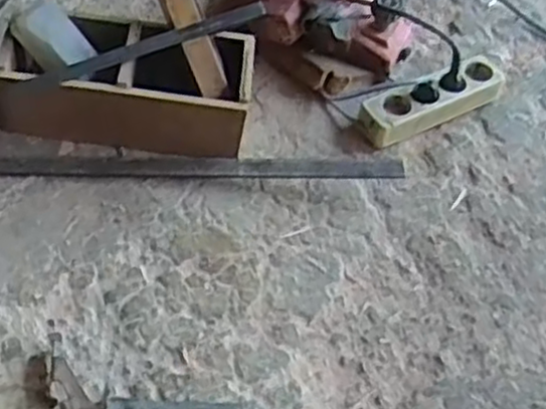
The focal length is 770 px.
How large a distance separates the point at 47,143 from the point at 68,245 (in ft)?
0.512

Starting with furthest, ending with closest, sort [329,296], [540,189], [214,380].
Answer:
1. [540,189]
2. [329,296]
3. [214,380]

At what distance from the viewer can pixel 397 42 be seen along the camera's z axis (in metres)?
1.059

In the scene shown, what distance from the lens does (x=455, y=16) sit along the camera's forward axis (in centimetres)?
118.0

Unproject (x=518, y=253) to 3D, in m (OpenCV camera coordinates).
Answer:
(0.287, 0.058, 0.942)

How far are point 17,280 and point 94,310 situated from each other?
0.092 metres

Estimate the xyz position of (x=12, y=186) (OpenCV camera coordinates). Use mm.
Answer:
(-308, -21, 892)

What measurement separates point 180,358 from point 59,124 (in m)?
0.335

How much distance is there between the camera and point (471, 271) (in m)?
0.924

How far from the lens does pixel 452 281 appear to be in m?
0.914

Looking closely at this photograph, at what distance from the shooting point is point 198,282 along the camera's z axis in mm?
860

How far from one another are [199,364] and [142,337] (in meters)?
0.067

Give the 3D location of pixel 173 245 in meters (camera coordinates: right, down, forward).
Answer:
(-0.115, 0.048, 0.885)

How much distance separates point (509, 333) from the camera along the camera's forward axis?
87.6 centimetres

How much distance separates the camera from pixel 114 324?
32.16 inches

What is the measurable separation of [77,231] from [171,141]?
0.523ft

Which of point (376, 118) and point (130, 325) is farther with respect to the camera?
point (376, 118)

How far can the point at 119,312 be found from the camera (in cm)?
82.5

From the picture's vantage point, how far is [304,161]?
0.988m

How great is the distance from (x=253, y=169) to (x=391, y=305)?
0.744 feet

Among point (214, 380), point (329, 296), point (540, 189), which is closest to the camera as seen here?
point (214, 380)

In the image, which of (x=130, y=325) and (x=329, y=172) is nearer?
(x=130, y=325)

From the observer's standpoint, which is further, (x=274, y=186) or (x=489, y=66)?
(x=489, y=66)
